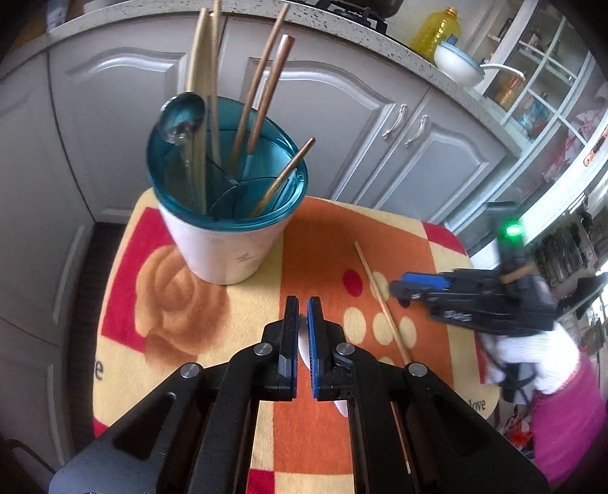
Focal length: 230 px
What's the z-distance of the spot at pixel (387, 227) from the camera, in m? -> 0.357 meters
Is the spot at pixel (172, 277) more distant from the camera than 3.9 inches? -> yep
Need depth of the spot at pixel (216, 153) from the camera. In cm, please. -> 18.6 centimeters
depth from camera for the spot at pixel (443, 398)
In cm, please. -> 4.9 centimeters
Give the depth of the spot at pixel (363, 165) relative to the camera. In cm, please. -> 58.6 centimeters
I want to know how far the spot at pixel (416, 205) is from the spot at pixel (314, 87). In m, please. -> 0.551 meters
